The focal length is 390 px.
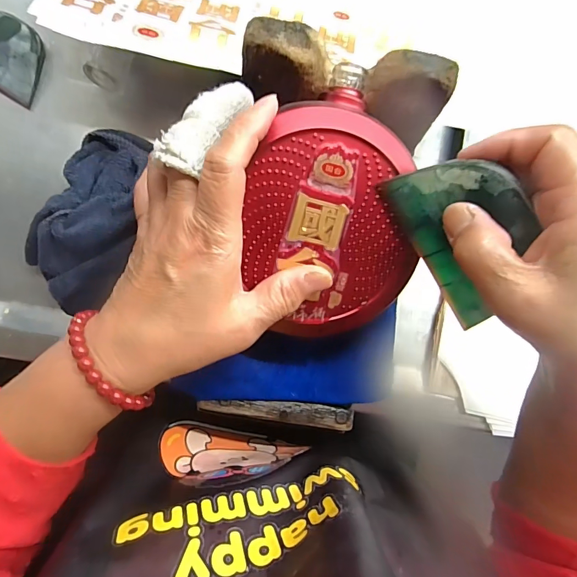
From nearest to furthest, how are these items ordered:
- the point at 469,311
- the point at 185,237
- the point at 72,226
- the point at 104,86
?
the point at 185,237
the point at 469,311
the point at 72,226
the point at 104,86

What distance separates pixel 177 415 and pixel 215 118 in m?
0.25

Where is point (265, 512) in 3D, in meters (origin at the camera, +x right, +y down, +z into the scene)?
(-0.014, 0.134, 0.231)

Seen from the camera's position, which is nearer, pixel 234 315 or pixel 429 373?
pixel 234 315

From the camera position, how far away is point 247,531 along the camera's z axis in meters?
0.22

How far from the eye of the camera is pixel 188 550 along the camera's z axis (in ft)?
0.67

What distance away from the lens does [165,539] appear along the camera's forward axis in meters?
0.21

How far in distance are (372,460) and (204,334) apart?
0.749ft

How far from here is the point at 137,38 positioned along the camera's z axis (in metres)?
0.27

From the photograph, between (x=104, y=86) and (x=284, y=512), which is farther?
(x=104, y=86)

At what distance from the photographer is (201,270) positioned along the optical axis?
0.631ft

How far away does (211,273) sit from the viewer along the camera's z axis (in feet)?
0.63

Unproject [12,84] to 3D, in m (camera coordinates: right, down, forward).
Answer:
(-0.231, -0.170, 0.327)

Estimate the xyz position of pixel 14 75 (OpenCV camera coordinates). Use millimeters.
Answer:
(-230, -178, 327)

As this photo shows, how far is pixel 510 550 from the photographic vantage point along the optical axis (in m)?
0.28

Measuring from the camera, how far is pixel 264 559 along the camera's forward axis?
203 mm

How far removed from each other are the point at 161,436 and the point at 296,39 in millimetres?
285

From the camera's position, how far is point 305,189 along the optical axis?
0.22m

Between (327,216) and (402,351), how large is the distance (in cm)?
18.9

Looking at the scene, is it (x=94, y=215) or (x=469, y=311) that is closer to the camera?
(x=469, y=311)

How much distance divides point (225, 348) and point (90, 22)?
23.7 cm

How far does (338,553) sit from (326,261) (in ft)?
0.49

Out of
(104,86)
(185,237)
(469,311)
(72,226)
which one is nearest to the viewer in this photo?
(185,237)
